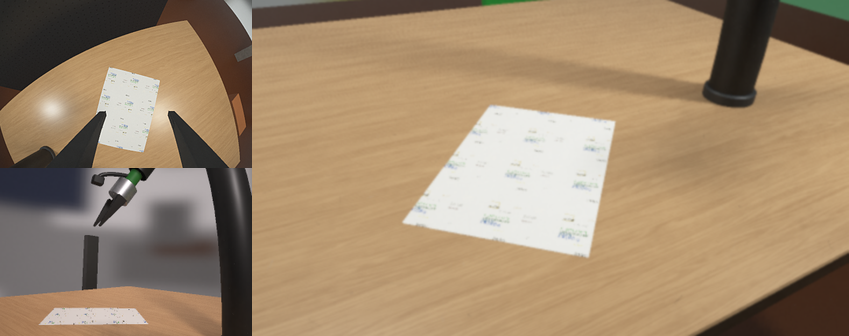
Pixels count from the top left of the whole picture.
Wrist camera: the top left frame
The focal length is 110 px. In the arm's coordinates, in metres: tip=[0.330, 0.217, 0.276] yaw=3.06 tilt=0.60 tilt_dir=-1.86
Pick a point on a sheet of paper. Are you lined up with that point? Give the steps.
Sheet of paper: pixel (127, 109)
Where the gripper would land if it went straight down: (126, 108)
Error right in the picture ≈ 0.005 m
Error up in the picture ≈ -0.002 m
Picture right, in the arm's axes = (cos(yaw), sin(yaw)) = (cos(3.06), sin(3.06)) = (-0.997, 0.082)
Picture up, in the arm's axes = (-sin(yaw), cos(yaw)) = (-0.082, -0.997)
Move = error right * picture right + error up * picture up = 0.005 * (-0.997, 0.082) + (-0.002) * (-0.082, -0.997) = (-0.005, 0.002) m
New position = tip + move = (0.330, 0.217) + (-0.005, 0.002) = (0.325, 0.219) m
Distance to move = sqrt((-0.005)^2 + 0.002^2) = 0.005 m
Lined up (within 0.02 m)? 0.005 < 0.02, so yes
